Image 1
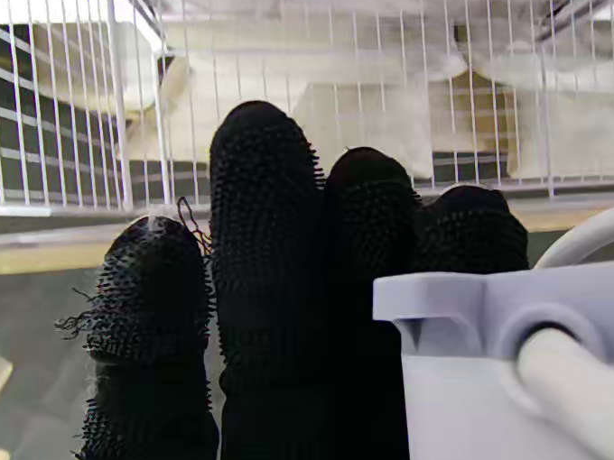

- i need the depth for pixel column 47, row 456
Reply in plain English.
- Looks like 73.1 centimeters.
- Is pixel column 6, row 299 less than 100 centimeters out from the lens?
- yes
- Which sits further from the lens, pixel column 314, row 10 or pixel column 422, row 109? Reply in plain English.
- Pixel column 422, row 109 is the more distant one.
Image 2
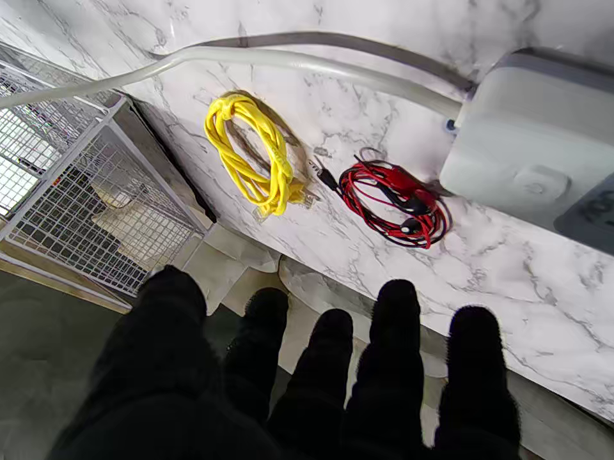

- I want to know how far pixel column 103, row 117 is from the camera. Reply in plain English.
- The depth is 31.1 centimeters.
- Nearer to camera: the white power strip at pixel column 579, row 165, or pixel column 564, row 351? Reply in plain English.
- The closer one is the white power strip at pixel column 579, row 165.
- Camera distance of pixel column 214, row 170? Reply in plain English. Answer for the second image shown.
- It's 36.9 centimeters away.
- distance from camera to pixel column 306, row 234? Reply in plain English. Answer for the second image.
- Roughly 38.9 centimeters from the viewpoint.
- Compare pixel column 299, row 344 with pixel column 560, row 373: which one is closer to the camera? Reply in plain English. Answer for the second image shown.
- Going with pixel column 560, row 373.
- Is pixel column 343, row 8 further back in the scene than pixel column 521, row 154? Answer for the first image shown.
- no
